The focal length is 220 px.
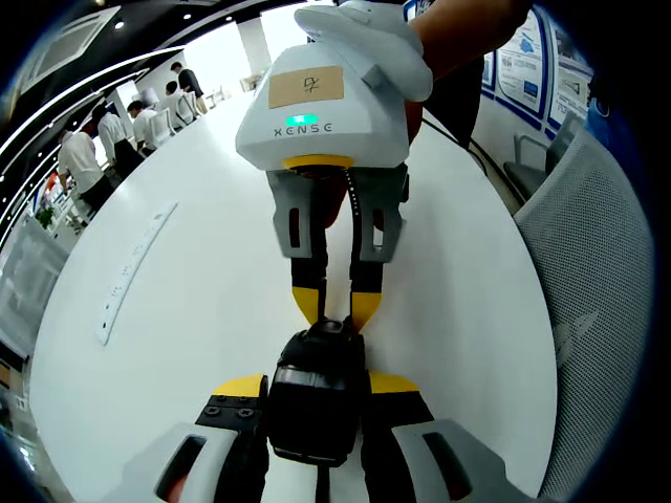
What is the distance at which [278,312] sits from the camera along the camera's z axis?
19.9cm

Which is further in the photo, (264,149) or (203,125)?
(203,125)

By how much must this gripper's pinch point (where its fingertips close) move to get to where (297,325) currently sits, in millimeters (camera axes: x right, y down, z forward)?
(-26, -5, 75)

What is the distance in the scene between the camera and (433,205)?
0.812 feet

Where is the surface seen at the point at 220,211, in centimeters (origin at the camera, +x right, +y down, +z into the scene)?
(-15.6, -8.2, 31.0)

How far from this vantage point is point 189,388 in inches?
6.45

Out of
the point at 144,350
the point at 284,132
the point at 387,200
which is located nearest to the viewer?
the point at 284,132

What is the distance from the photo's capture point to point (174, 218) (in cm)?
33.0

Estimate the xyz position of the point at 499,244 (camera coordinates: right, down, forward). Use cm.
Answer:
(20.8, -2.4, 20.0)

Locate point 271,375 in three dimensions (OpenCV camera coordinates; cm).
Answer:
(-4.3, 9.3, 16.6)

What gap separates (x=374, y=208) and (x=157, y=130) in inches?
110.06

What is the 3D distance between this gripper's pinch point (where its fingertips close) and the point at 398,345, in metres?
0.077

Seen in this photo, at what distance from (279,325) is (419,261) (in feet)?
0.485

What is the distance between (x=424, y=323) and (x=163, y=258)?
34.9 cm

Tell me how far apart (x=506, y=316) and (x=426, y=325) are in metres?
0.090

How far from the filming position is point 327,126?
0.204 ft

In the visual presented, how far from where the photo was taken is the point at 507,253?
0.192 meters

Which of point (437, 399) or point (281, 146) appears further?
point (437, 399)

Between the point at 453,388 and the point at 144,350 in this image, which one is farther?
the point at 144,350

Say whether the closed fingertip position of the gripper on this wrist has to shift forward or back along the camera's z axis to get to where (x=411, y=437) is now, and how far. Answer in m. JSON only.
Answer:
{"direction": "back", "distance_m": 0.068}

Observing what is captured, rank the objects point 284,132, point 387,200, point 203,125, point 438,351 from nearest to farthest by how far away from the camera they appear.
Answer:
point 284,132 < point 387,200 < point 438,351 < point 203,125

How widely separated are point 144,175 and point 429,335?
0.953m

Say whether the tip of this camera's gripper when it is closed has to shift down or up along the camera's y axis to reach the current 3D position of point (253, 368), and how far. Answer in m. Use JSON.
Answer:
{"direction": "down", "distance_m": 0.031}

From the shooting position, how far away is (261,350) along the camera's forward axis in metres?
0.181

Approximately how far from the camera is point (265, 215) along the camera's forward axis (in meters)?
0.282

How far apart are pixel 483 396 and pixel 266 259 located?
25.3 centimetres

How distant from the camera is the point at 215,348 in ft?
0.611
